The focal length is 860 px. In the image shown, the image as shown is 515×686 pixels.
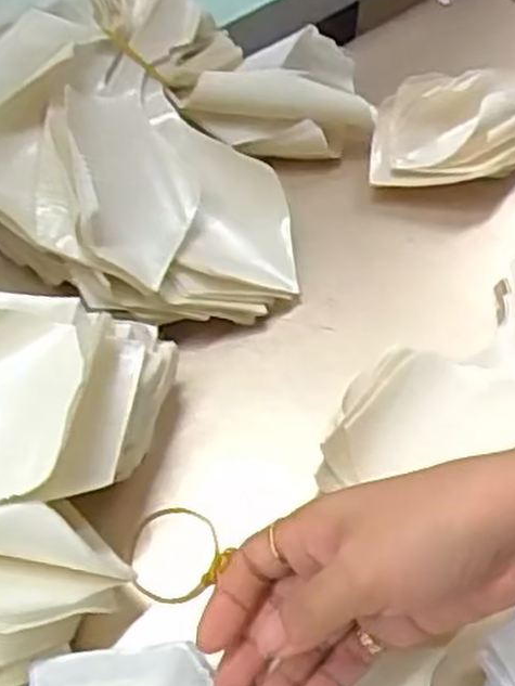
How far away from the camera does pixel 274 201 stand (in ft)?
1.594

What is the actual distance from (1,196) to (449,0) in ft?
1.198

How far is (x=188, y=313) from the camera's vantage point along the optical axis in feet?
1.473

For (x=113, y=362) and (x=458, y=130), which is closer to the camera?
(x=113, y=362)

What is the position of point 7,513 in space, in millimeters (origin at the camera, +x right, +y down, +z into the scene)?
(-99, 68, 350)

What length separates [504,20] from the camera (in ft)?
1.975

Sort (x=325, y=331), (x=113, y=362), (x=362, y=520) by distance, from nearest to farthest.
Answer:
(x=362, y=520), (x=113, y=362), (x=325, y=331)

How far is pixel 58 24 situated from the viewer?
0.468 meters

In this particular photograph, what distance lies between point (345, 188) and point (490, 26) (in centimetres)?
19.0

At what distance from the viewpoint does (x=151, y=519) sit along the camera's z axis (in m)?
0.420

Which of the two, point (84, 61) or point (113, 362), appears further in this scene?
point (84, 61)

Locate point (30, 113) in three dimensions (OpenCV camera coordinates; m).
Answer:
(-0.115, -0.117, 0.445)

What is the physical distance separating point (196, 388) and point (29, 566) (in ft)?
0.423

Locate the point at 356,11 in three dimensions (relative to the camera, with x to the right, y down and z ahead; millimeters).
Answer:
(72, -243, 628)

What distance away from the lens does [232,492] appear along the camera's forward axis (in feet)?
1.390

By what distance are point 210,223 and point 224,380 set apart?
3.24 inches

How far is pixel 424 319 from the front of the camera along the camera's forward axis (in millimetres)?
487

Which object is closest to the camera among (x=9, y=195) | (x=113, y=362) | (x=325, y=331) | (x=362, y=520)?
(x=362, y=520)

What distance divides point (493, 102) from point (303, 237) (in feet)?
0.446

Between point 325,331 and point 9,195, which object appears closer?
point 9,195

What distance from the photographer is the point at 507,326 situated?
47.0 cm

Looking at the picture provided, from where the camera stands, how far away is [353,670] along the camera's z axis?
1.132ft

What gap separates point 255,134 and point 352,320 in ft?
0.415
